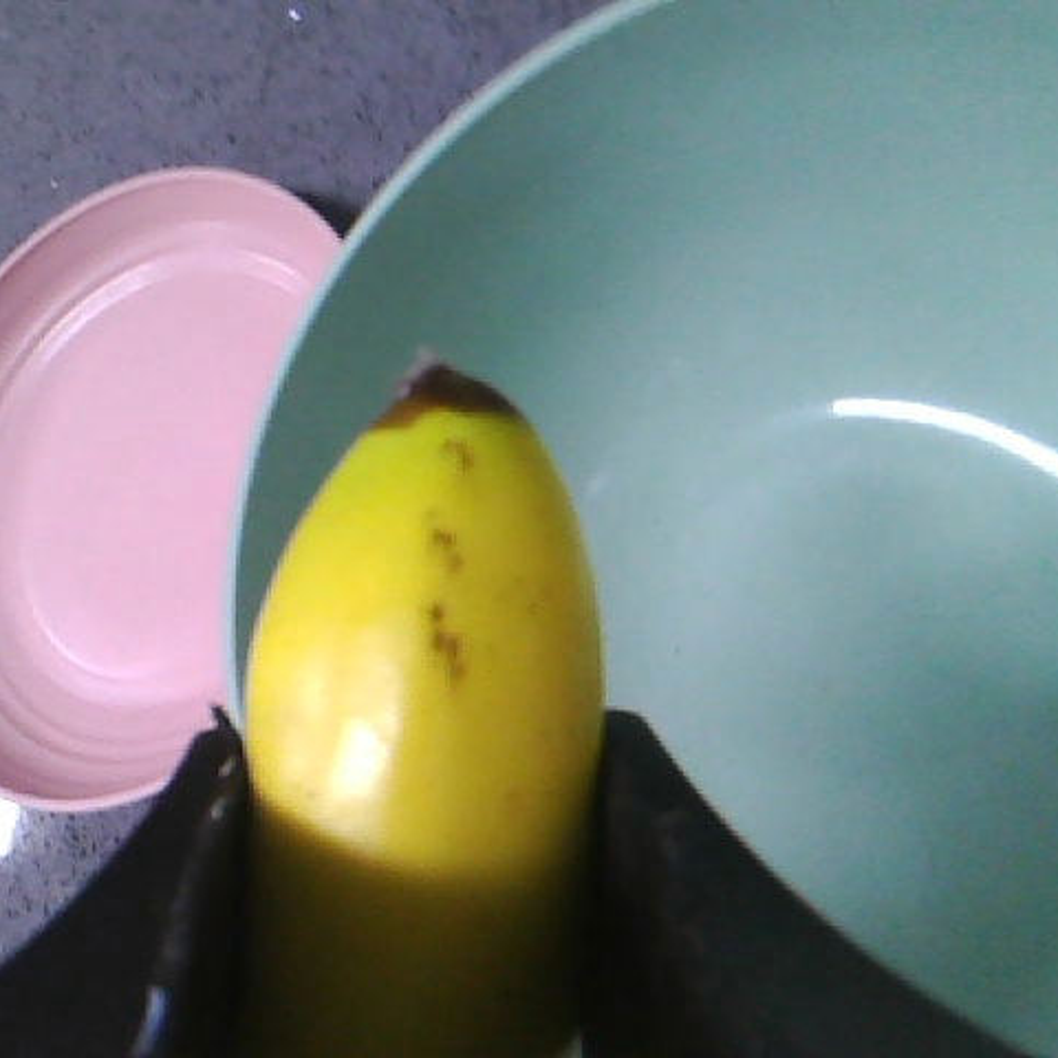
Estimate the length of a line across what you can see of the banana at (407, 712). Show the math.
True size ≈ 3.3 cm
Opposite edges: (245, 710), (602, 715)
Size in the image = √((602 − 245)² + (715 − 710)²) = 357 px
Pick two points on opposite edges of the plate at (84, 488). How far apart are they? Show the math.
True size ≈ 20.5 cm
Opposite edges: (2, 796), (161, 173)
Size in the image = √((161 − 2)² + (796 − 173)²) = 643 px
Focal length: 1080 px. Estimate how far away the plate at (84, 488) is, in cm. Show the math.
Depth = focal length × true size / size in the image = 1080 × 20.5 / 643 = 34.4 cm
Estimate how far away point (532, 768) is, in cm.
9.0
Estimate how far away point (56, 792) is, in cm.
31.3
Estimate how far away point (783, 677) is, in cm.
23.7
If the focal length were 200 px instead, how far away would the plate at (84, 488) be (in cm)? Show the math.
Depth = focal length × true size / size in the image = 200 × 20.5 / 643 = 6.4 cm
